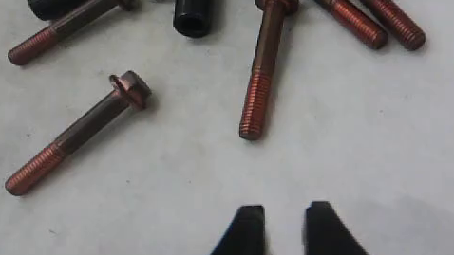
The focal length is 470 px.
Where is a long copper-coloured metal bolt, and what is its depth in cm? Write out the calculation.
Position in the image: (131, 92)
Edges: (15, 172), (143, 80)
Size in the image = √((143 − 15)² + (172 − 80)²) = 158 px
Actual size ≈ 6.5 cm
Distance = focal length × actual size ÷ size in the image = 470 × 6.5 ÷ 158 = 19.3 cm
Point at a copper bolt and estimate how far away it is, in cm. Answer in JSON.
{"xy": [276, 0], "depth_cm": 20.4}
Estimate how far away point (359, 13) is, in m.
0.190
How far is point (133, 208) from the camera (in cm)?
18.4
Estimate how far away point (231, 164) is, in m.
0.182
